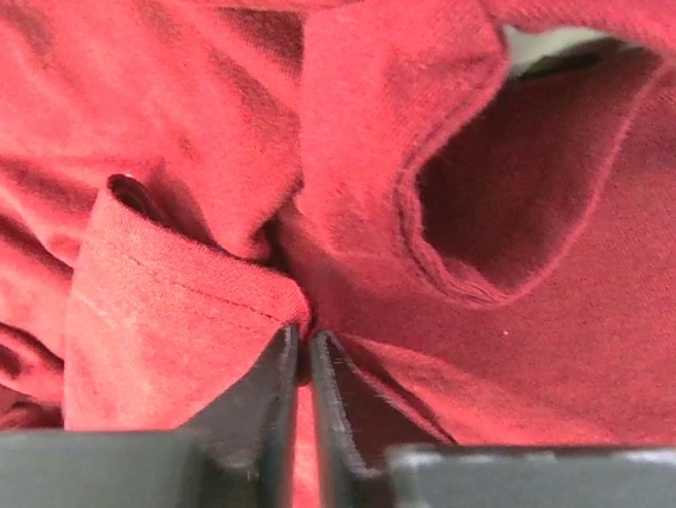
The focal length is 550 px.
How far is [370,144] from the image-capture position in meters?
0.08

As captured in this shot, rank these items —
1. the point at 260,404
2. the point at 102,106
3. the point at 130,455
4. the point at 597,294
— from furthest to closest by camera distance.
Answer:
1. the point at 102,106
2. the point at 597,294
3. the point at 260,404
4. the point at 130,455

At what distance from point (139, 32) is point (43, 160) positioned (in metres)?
0.07

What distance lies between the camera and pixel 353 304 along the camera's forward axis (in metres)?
0.14

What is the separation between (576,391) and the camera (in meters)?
0.14

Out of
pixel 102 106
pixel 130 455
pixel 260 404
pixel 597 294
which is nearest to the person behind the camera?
pixel 130 455

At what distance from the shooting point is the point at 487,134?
0.10 metres

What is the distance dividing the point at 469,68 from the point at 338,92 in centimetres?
1.9

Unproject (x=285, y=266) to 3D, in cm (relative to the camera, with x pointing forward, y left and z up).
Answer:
(14.4, 1.4, -0.3)

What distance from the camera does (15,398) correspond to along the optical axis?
0.24m

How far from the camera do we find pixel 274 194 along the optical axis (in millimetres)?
119

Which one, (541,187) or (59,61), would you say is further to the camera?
(59,61)

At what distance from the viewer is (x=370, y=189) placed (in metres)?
0.08

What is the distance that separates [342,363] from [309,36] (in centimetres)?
6.3

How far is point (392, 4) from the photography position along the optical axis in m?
0.07

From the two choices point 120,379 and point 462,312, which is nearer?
point 462,312

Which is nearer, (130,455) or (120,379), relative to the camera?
(130,455)

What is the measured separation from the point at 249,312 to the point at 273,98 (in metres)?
0.05

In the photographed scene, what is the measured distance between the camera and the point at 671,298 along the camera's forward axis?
0.383 feet

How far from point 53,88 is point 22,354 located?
0.13 metres

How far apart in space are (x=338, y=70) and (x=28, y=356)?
20.8cm

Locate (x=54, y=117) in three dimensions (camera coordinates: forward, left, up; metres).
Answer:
(0.151, 0.080, 0.039)

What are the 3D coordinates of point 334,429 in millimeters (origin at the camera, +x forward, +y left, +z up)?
(80, 1, -26)
